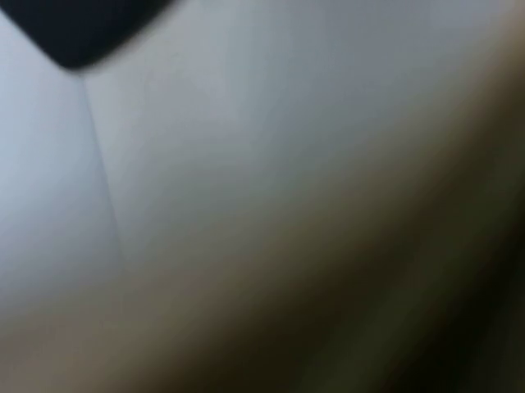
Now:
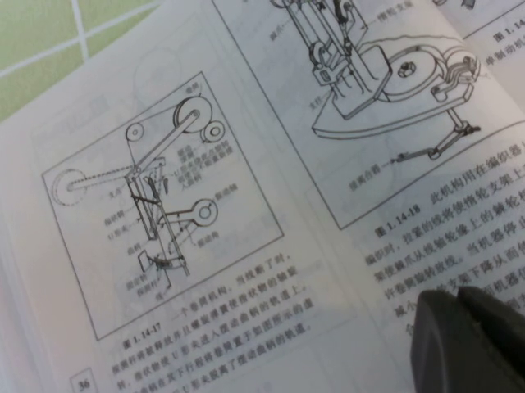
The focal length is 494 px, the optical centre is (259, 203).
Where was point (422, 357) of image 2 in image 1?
on the gripper
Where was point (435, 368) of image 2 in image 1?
on the gripper
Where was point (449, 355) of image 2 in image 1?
on the gripper
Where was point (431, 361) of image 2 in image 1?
on the gripper
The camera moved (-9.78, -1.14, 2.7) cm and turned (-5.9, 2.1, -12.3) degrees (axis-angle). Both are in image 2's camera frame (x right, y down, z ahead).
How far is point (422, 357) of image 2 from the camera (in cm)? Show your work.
Match in image 1: it moves with the camera, so can't triangulate
Depth ≈ 10.6 cm
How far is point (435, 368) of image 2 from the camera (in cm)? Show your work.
Match in image 1: it moves with the camera, so can't triangulate
Depth ≈ 9.4 cm
